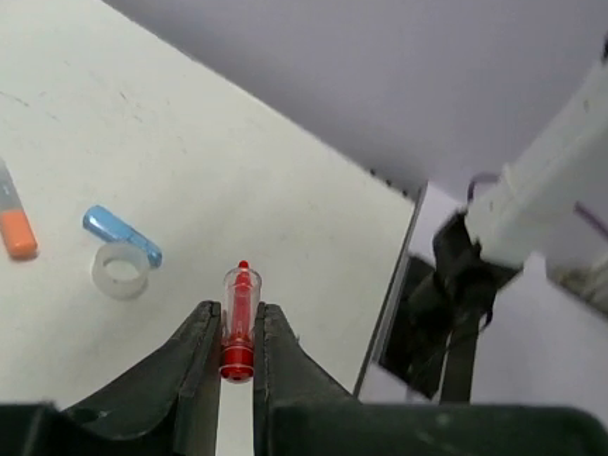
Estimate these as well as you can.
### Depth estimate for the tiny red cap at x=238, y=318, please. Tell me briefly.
From the lens, the tiny red cap at x=238, y=318 is about 141 mm away.

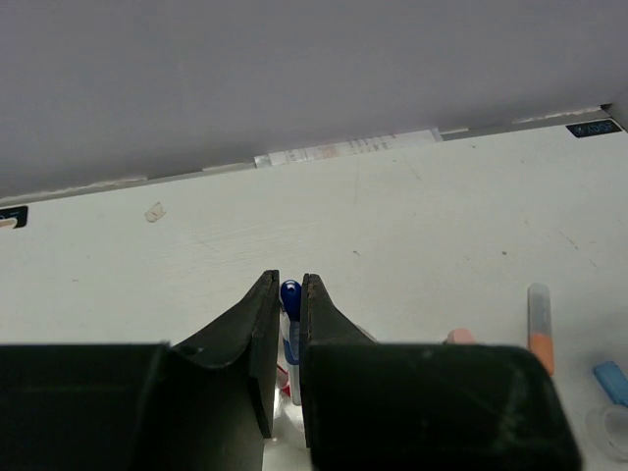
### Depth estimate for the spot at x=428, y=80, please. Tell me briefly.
From the lens, the spot at x=428, y=80 is about 569 mm away.

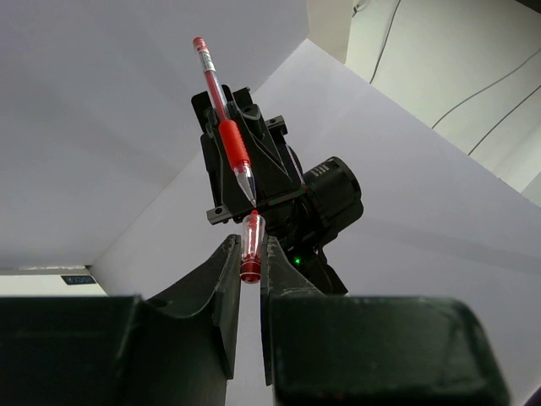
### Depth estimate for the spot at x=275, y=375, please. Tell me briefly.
From the lens, the spot at x=275, y=375 is about 30 mm away.

